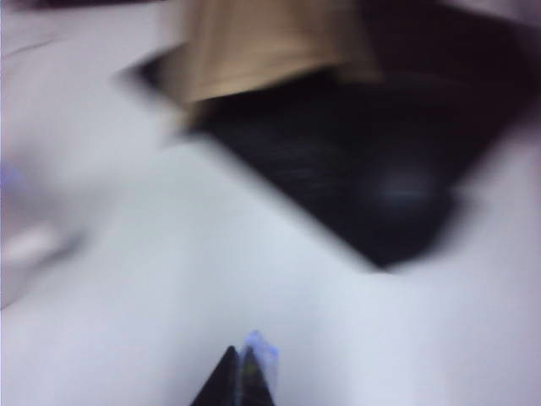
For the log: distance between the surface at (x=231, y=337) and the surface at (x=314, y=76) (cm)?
18.1 cm
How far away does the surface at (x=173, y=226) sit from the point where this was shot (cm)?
21.7 cm
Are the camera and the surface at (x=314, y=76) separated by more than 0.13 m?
Yes
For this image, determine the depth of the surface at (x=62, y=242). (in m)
0.220 m
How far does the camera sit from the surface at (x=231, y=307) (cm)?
18.6 cm
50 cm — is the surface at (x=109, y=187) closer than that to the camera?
Yes
